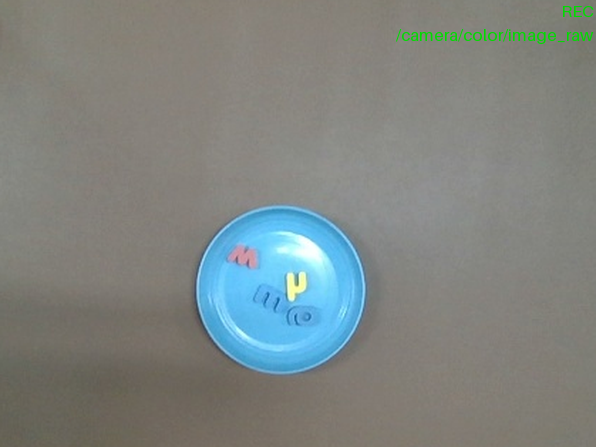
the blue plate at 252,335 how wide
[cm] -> 19.8
